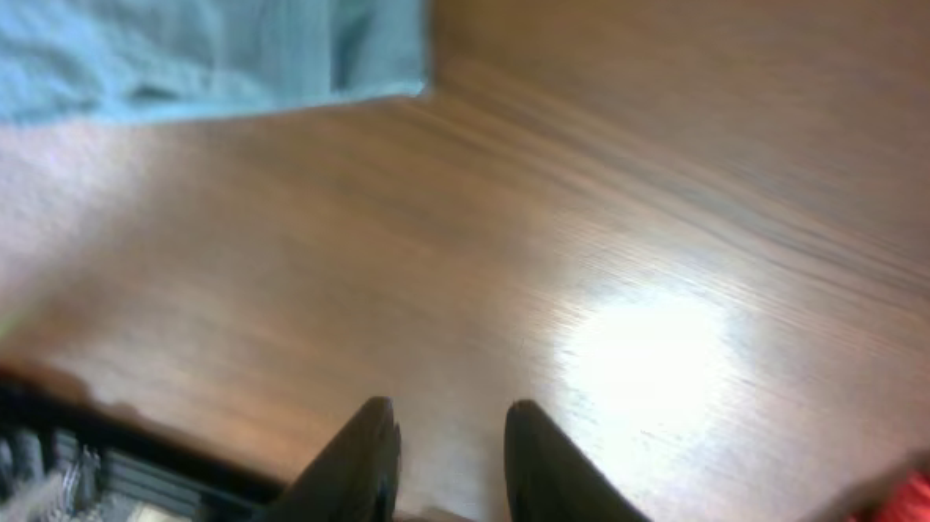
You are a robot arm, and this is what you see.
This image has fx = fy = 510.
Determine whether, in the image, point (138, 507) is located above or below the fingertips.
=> below
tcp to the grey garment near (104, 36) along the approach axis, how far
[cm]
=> ~19.8 centimeters
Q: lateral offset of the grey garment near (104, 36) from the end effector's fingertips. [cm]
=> 17.3 centimeters left
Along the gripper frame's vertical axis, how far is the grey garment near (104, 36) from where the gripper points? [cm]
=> 5.8 centimeters up
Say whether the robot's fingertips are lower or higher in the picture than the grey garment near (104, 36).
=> lower
